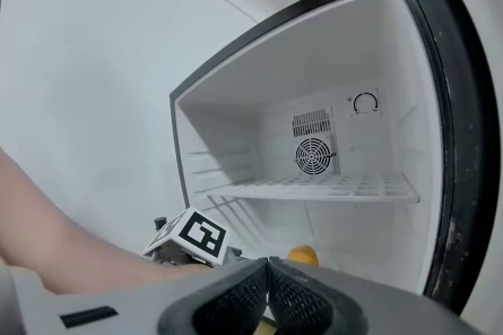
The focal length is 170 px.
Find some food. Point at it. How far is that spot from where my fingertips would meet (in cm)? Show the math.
Where the fingertips would meet: at (261, 251), depth: about 10.7 cm
Food: at (301, 254), depth: about 30.1 cm
Forward = object depth - fingertip depth = 30.1 - 10.7 = 19.4 cm
Right of the fingertips: about 6.3 cm
Down from the fingertips: about 10.4 cm
Distance = sqrt(forward^2 + right^2 + down^2) = sqrt(19.4^2 + 6.3^2 + 10.4^2) = 22.9 cm
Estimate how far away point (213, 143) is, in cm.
34.3
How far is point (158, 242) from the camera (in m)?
0.154
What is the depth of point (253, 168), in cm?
43.2
